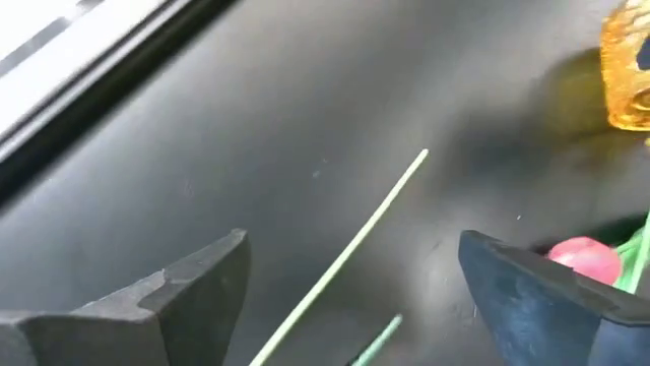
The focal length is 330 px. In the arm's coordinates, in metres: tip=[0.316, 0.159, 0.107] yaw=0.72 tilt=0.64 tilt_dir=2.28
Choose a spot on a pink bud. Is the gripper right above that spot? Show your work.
Pink bud: at (584, 259)
Where the gripper would land: (343, 262)
Offset right in the picture ≈ 0.134 m
Offset up in the picture ≈ 0.000 m
Picture right, in the arm's axes = (cos(yaw), sin(yaw)) = (cos(0.72), sin(0.72)) = (0.752, 0.659)
Picture up, in the arm's axes = (-sin(yaw), cos(yaw)) = (-0.659, 0.752)
Move = offset right · picture right + offset up · picture up = 0.134 · (0.752, 0.659) + 0.000 · (-0.659, 0.752) = (0.101, 0.088) m
New position = tip + move = (0.316, 0.159) + (0.101, 0.088) = (0.417, 0.247) m
Distance to move = √(0.101² + 0.088²) = 0.134 m
Lined up (within 0.02 m)? 0.134 ≥ 0.02, so no
